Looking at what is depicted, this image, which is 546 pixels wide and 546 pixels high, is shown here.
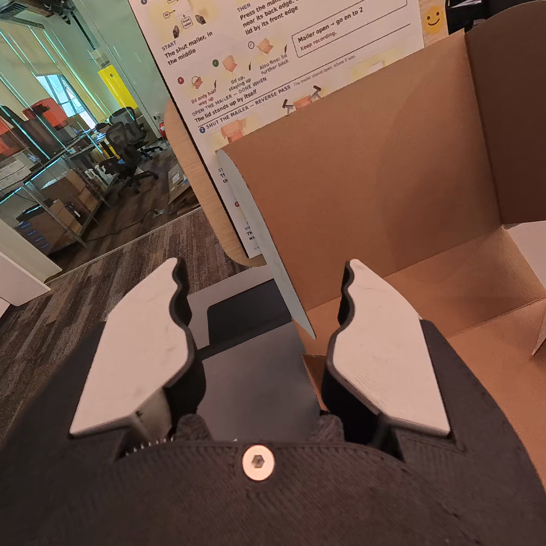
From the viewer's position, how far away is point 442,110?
0.319 metres

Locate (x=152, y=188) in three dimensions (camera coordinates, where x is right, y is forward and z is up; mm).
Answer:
(-1792, 3916, 1243)

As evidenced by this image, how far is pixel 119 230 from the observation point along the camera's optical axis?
3.184m

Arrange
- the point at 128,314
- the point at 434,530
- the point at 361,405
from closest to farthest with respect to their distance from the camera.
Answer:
the point at 434,530
the point at 361,405
the point at 128,314

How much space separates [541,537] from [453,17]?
102.45 inches

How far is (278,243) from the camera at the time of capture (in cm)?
34.0

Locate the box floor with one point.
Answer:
[500, 389]

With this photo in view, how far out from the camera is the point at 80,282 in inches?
101.20

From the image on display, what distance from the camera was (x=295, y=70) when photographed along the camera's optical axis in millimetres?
304

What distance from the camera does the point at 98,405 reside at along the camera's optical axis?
6.2 centimetres

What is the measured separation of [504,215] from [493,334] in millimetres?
153

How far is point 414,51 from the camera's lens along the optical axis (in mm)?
311

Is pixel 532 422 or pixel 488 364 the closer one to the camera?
pixel 532 422

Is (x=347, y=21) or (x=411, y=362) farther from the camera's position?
(x=347, y=21)

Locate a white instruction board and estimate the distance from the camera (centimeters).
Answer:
[258, 44], 29.2 centimeters

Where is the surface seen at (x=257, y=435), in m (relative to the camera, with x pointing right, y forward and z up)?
(-0.021, 0.340, -0.209)

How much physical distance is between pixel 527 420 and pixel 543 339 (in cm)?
8.3

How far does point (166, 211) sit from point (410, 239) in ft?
10.253

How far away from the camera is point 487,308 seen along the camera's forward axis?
0.347 metres
